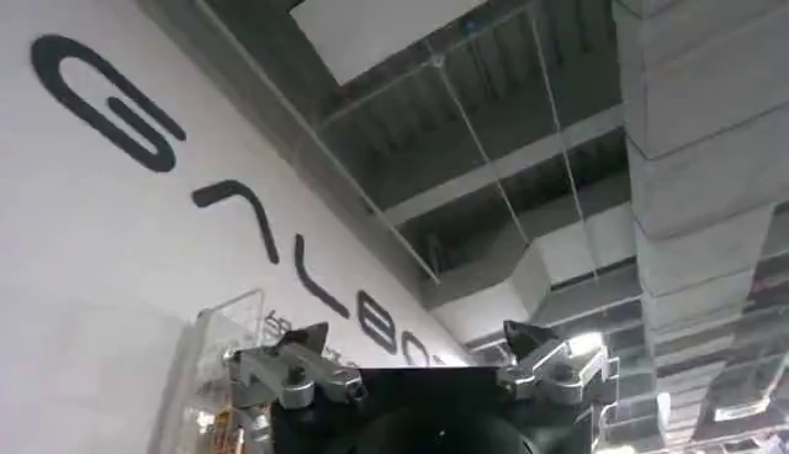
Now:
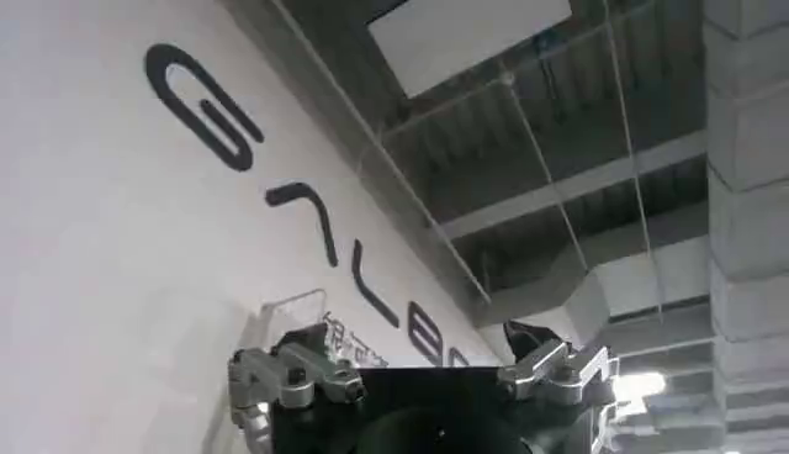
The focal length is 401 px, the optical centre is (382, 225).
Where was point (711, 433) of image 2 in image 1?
[645, 380]
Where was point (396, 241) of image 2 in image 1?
[340, 231]
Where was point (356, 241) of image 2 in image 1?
[298, 235]
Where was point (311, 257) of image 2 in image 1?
[249, 256]
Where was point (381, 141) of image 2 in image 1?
[316, 131]
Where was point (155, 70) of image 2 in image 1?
[47, 68]
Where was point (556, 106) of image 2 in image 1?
[487, 87]
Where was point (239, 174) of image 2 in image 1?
[161, 176]
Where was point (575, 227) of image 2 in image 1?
[513, 204]
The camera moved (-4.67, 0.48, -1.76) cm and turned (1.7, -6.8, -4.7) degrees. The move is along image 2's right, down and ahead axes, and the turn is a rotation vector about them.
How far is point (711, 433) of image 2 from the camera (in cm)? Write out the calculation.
In image 1: (645, 380)
Lens distortion: small
Without the rotation = (645, 380) rotated by (-1.7, 6.8, 4.7) degrees = (707, 434)
Parallax in x = 707 − 711 = -4 px, too small to triangulate
Depth ≈ 320.9 cm
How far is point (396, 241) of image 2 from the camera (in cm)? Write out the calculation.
In image 1: (340, 231)
Lens distortion: small
Without the rotation = (340, 231) rotated by (-1.7, 6.8, 4.7) degrees = (387, 241)
Parallax in x = 387 − 396 = -9 px, too small to triangulate
Depth ≈ 207.8 cm
